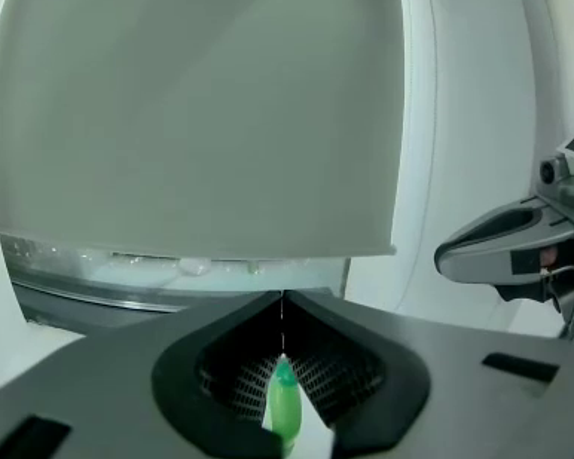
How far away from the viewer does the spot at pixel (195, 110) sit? about 0.265 m
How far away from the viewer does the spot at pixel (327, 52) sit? about 0.263 m
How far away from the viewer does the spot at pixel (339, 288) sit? about 0.662 m
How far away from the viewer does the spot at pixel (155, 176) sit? about 0.286 m
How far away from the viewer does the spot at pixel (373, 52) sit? about 0.272 m
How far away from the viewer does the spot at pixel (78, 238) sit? about 0.295 m
